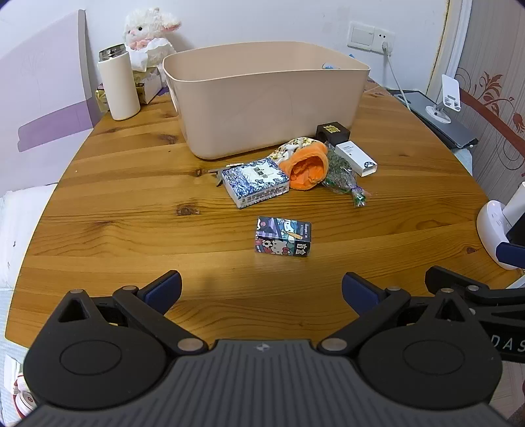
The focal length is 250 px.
If a pan meant to centre the plush lamb @ <149, 36> went the wrong way, which edge of the view would the plush lamb @ <149, 36> drift toward, right or left?
=> left
Reading the image from left to right, which do you come to first, the orange plush carrot @ <307, 168> or the plush lamb @ <149, 36>?
=> the plush lamb
Camera's view: is leftward or rightward the way to push the white flask @ <119, 87> so it ends up touching the orange plush carrot @ <307, 168>?
=> rightward
